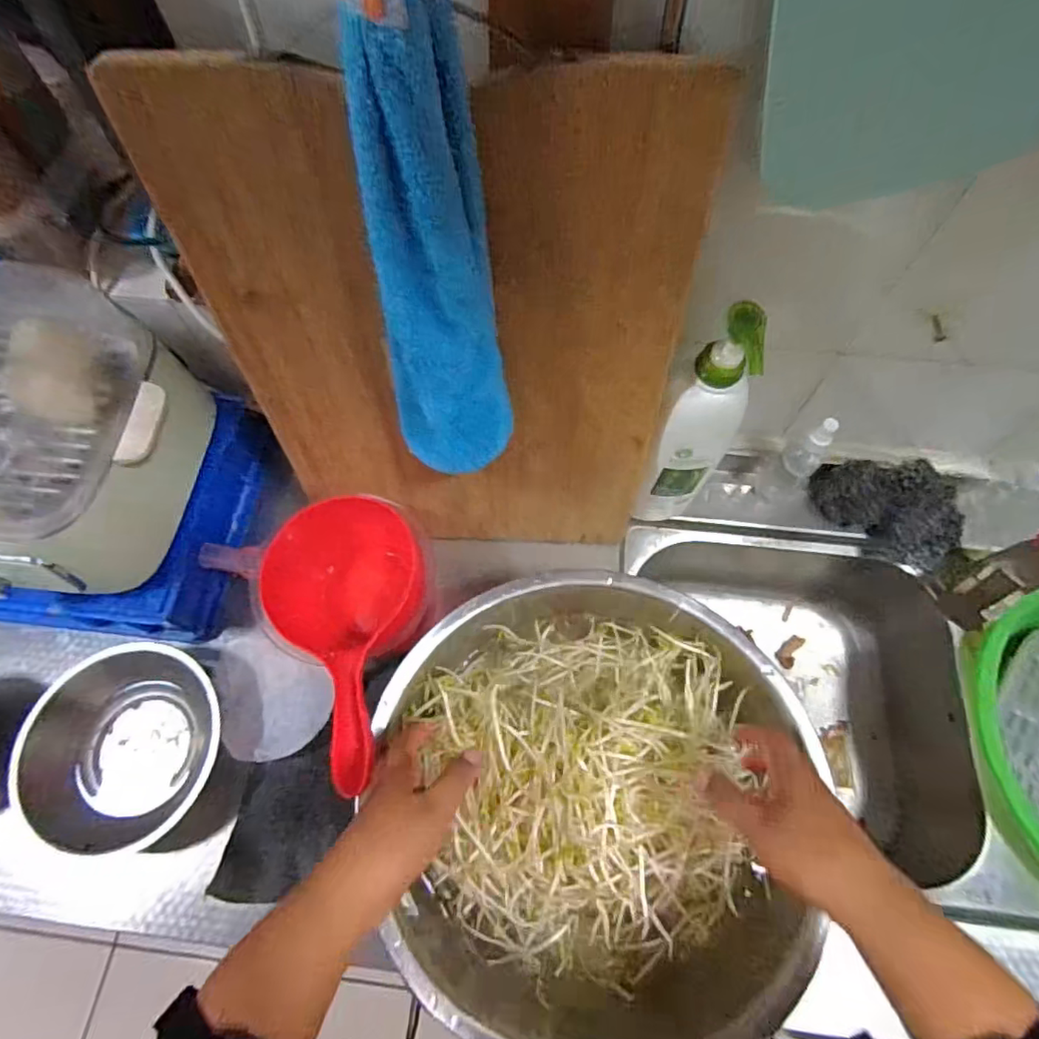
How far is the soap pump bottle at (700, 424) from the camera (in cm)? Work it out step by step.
Opposite edges: (748, 300), (662, 519)
Actual span ≈ 21.8 cm
Apparent span = sqrt((748 - 662)^2 + (519 - 300)^2) = 235 px
Focal length ≈ 580 px
Distance = focal length * actual span / apparent span = 580 * 21.8 / 235 = 53.8 cm
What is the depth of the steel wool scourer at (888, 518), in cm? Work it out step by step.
Opposite edges: (821, 466), (960, 550)
Actual span ≈ 18.2 cm
Apparent span = sqrt((960 - 821)^2 + (550 - 466)^2) = 162 px
Distance = focal length * actual span / apparent span = 580 * 18.2 / 162 = 65.2 cm
